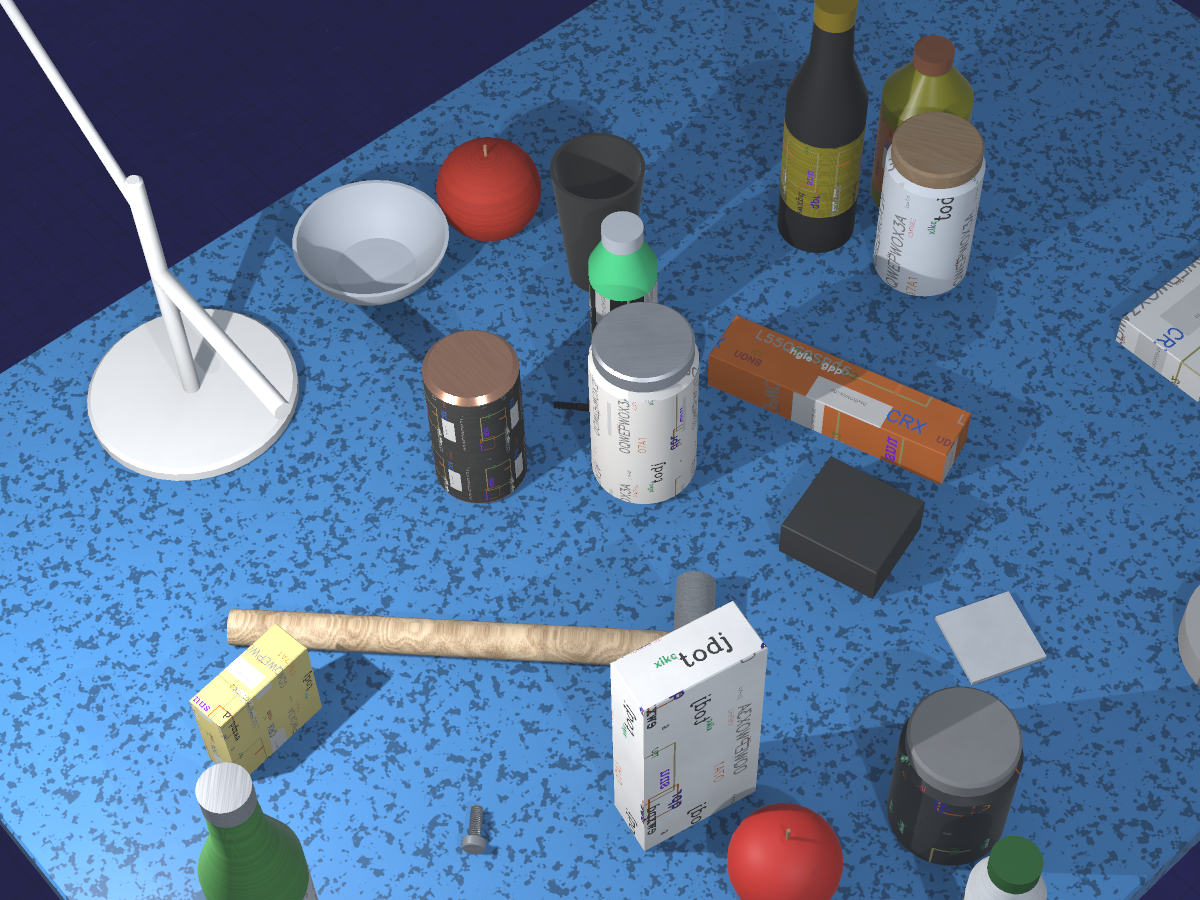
In this photo, of the bottle seen at (x=246, y=843) and the tile seen at (x=990, y=637), the one closer to the camera is the bottle.
From where the picture was taken, point (x=284, y=186) is about 282 cm away.
Point (x=390, y=302) is at a depth of 159 cm.
